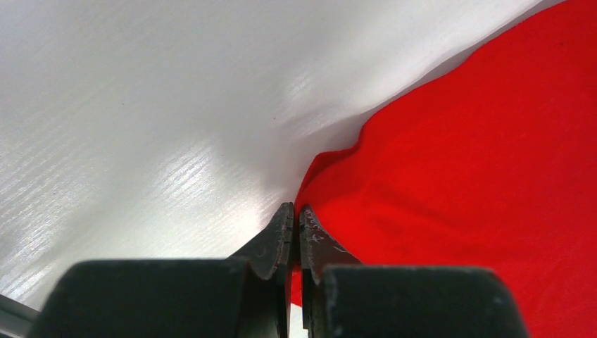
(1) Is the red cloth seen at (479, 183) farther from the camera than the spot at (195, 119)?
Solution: yes
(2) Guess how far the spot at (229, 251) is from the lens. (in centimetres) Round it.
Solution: It's roughly 18 centimetres from the lens.
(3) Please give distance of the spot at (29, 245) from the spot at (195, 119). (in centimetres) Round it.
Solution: Around 11 centimetres, point to point.
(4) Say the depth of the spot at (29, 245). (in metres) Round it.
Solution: 0.15 metres.
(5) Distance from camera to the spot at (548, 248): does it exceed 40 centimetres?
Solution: no
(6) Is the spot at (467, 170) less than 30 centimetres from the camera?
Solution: yes
